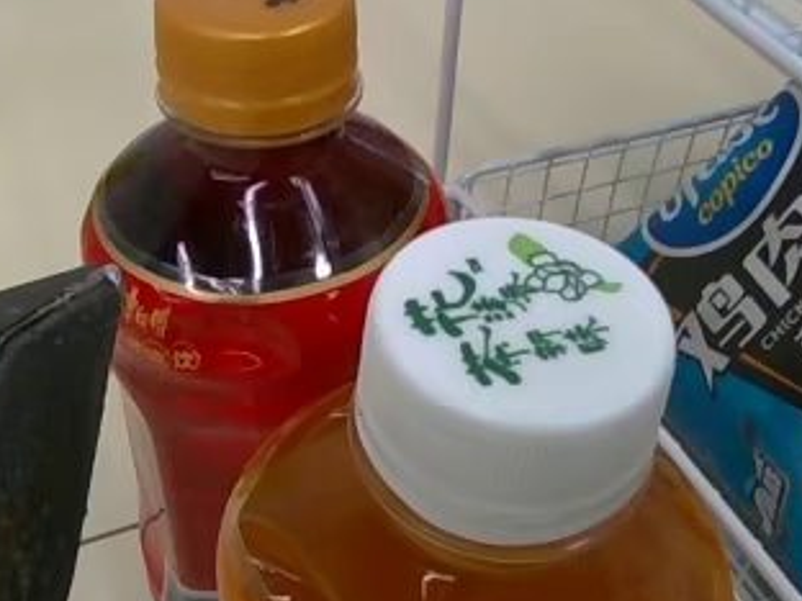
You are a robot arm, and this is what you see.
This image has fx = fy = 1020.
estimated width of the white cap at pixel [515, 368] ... 2.8 cm
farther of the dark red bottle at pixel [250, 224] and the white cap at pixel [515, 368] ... the dark red bottle
